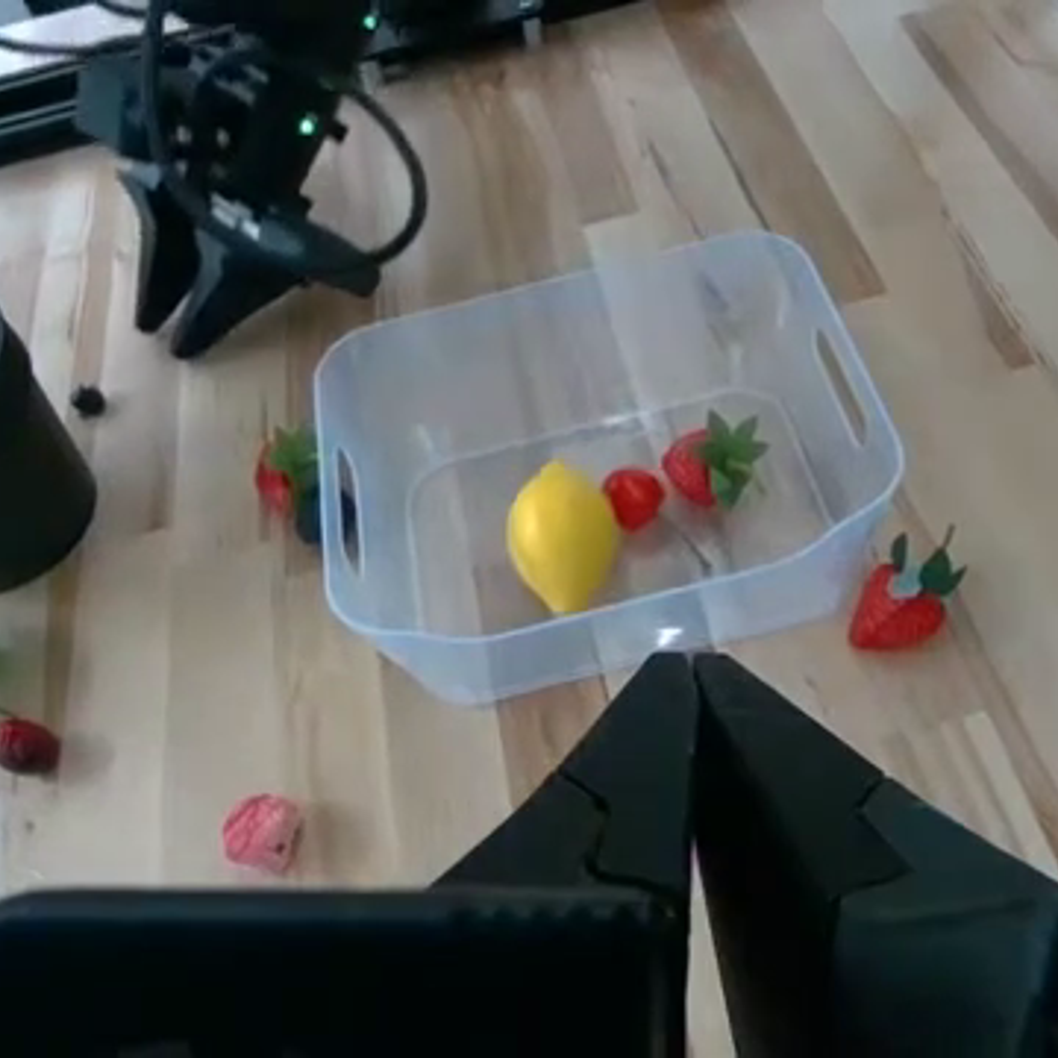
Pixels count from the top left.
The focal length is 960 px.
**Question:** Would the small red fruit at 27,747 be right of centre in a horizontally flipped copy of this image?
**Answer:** yes

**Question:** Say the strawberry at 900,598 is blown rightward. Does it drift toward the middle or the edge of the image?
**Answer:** the edge

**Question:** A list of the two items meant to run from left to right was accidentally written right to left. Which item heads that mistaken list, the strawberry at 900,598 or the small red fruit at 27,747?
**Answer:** the strawberry

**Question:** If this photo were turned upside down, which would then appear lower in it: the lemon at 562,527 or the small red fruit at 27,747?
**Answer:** the lemon

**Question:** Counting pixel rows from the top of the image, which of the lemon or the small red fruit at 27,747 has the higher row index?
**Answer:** the small red fruit

